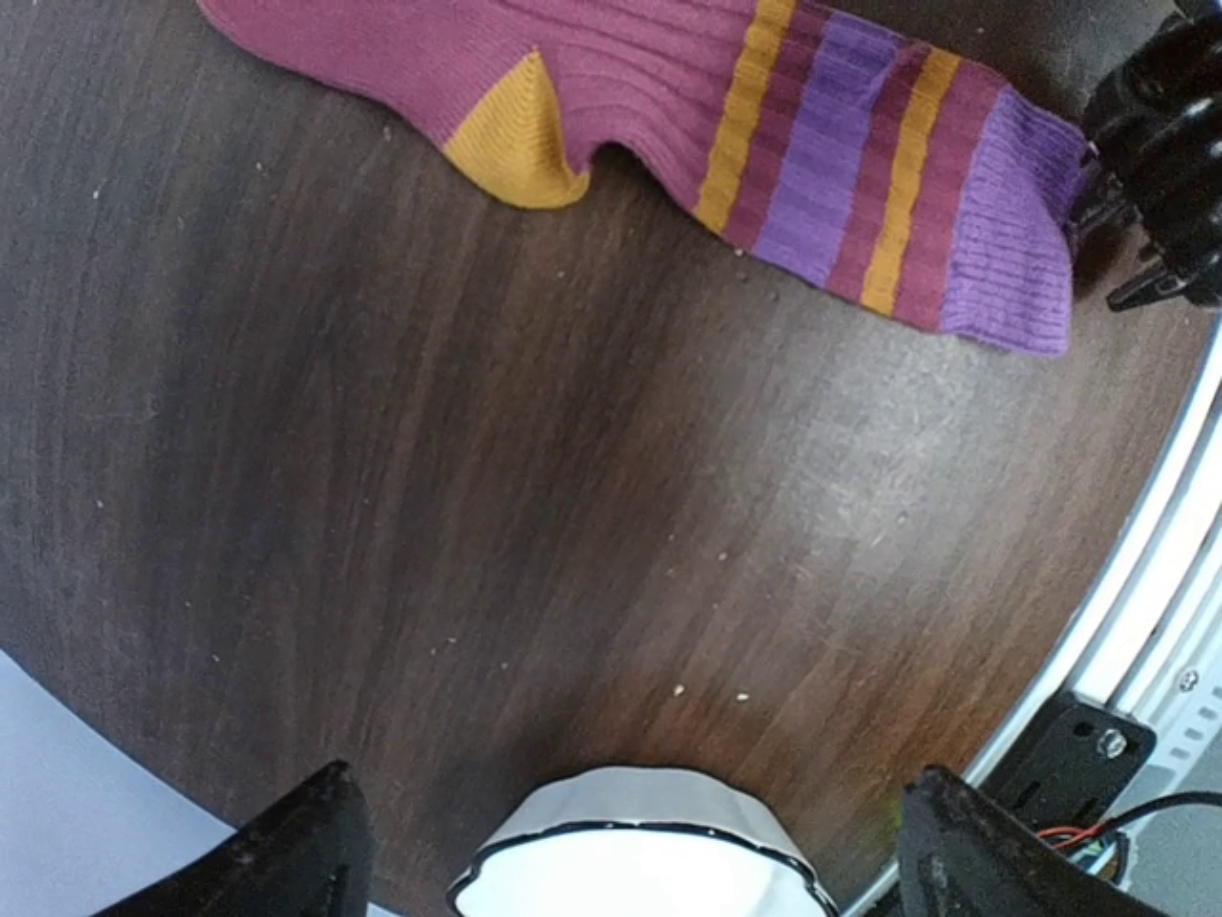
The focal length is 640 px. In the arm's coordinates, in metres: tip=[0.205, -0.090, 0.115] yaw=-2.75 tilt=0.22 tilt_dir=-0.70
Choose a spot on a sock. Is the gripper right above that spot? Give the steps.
Sock: at (846, 151)
Going straight down, the gripper lands at: (669, 567)
Error right in the picture ≈ 0.049 m
Error up in the picture ≈ 0.126 m
Picture right, in the arm's axes = (cos(yaw), sin(yaw)) = (cos(-2.75), sin(-2.75)) = (-0.924, -0.382)
Picture up, in the arm's axes = (-sin(yaw), cos(yaw)) = (0.382, -0.924)
Move = error right × picture right + error up × picture up = 0.049 × (-0.924, -0.382) + 0.126 × (0.382, -0.924) = (0.003, -0.135) m
New position = tip + move = (0.205, -0.090) + (0.003, -0.135) = (0.208, -0.225) m
Length of the move = √(0.003² + (-0.135)²) = 0.135 m
Lined up (within 0.02 m)? 0.135 ≥ 0.02, so no
